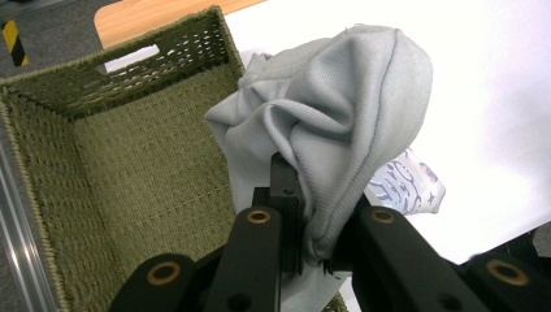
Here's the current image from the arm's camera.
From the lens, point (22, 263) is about 100.4 cm away.
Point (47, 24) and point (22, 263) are 90.7 cm apart.
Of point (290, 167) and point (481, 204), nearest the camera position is point (290, 167).
